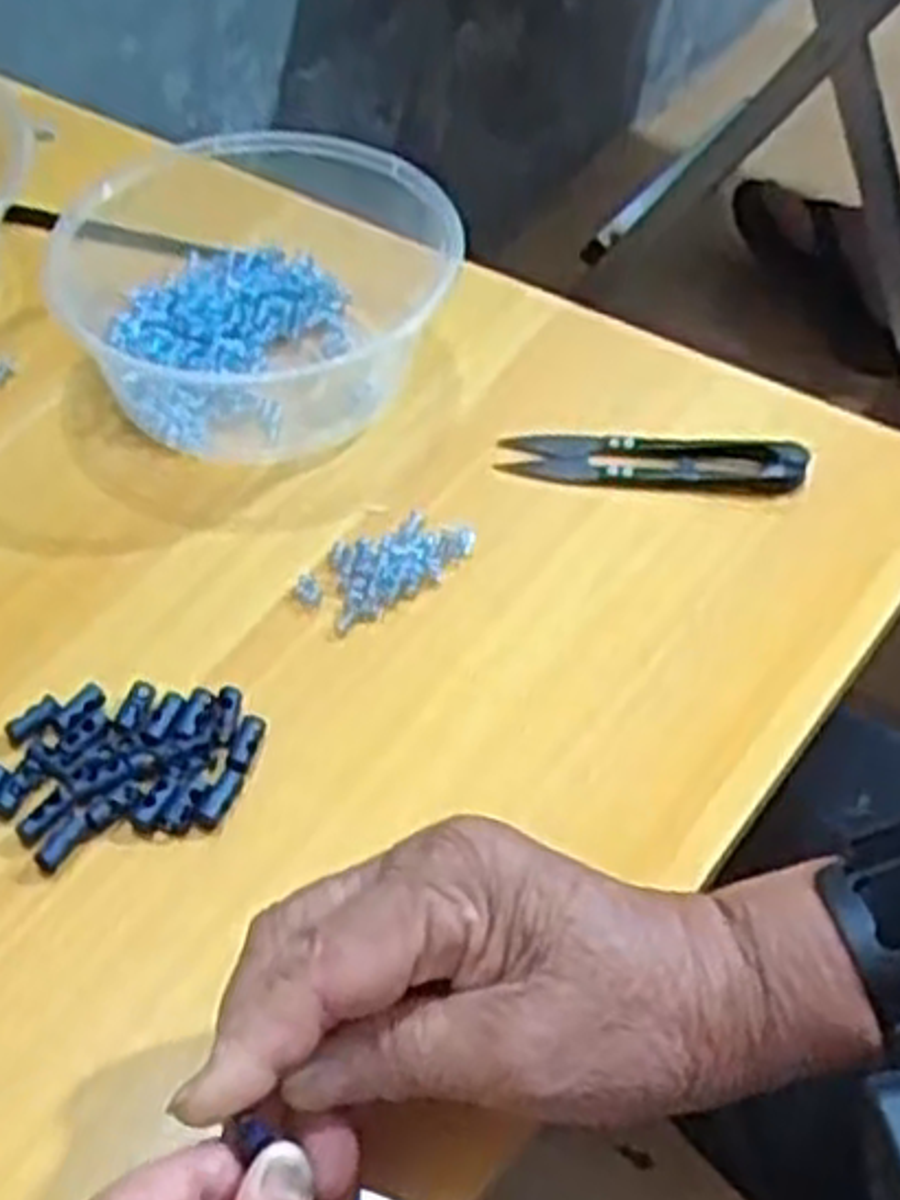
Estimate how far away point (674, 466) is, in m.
0.496
